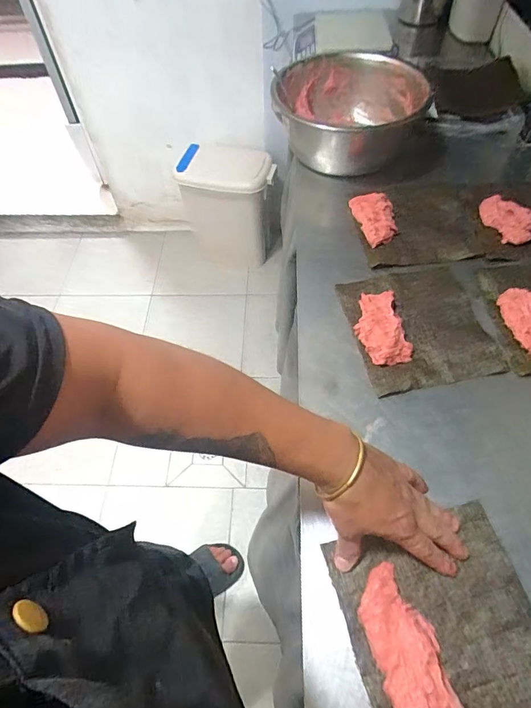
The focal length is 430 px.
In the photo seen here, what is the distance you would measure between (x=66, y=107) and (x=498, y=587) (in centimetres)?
200.7

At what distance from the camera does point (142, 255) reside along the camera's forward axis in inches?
73.53

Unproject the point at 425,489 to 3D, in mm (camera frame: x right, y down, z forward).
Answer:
(182, 155, 484)

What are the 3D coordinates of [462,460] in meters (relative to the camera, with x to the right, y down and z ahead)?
(0.238, 0.129, 0.515)

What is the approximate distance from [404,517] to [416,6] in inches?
55.94

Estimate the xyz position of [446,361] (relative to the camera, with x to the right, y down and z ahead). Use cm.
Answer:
(24.8, 1.0, 58.3)

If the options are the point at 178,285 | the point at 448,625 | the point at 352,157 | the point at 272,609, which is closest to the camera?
the point at 448,625

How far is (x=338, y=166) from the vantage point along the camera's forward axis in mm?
803

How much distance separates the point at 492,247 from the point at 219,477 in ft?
3.222

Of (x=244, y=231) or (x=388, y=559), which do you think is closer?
(x=388, y=559)

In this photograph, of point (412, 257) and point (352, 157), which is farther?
point (352, 157)

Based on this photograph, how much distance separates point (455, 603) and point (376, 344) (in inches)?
12.14

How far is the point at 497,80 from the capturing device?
875mm

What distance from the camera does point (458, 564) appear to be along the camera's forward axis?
444mm

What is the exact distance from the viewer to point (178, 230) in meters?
1.922

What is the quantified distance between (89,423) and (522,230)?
2.360 ft

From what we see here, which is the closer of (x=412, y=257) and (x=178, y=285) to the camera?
(x=412, y=257)

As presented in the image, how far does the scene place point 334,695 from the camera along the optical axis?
39.1cm

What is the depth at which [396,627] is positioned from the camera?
1.307ft

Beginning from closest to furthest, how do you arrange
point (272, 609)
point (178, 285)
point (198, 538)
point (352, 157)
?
1. point (352, 157)
2. point (272, 609)
3. point (198, 538)
4. point (178, 285)

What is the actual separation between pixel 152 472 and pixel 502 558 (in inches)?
41.80

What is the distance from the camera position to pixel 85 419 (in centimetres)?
28.7

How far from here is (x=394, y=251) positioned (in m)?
0.701
